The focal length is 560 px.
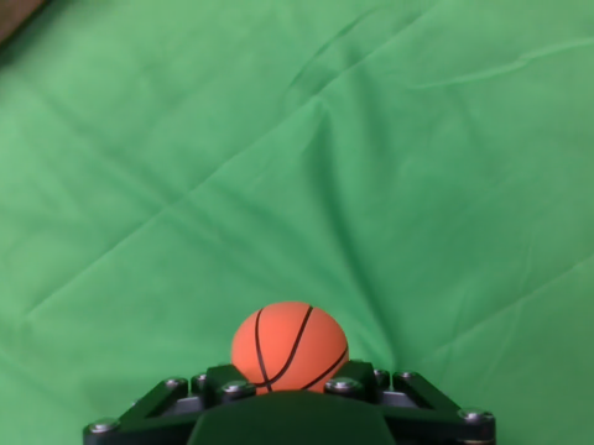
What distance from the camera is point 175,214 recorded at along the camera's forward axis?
37.2 centimetres

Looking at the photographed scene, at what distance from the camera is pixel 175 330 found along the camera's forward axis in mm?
381

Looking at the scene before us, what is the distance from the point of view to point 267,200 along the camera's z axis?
36.2 centimetres

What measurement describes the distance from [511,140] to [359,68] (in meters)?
0.102

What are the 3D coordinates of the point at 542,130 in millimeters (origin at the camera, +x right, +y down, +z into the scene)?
(146, -55, 332)

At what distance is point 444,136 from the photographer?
34.1 cm

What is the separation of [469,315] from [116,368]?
0.240 meters

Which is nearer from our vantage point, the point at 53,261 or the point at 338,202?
the point at 338,202

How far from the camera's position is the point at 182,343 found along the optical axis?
38.1 centimetres

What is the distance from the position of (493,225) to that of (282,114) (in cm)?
14.8

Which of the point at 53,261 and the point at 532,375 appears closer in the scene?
the point at 532,375

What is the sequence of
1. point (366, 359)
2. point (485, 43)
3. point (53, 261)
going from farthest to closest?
point (53, 261) → point (366, 359) → point (485, 43)

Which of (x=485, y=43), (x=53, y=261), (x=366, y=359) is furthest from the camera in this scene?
(x=53, y=261)

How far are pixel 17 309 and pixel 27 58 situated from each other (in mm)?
173

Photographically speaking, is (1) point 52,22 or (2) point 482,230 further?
(1) point 52,22

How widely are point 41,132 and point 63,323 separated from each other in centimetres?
13.2

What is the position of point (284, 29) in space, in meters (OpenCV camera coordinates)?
(-0.008, -0.121, 0.348)

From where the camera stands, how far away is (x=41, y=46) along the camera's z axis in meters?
0.372

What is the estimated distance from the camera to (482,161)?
13.37 inches

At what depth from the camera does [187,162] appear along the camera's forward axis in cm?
36.7

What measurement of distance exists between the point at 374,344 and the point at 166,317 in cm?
14.1

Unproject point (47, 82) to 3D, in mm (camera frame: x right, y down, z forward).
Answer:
(-166, -94, 375)

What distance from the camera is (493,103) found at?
33.5 centimetres
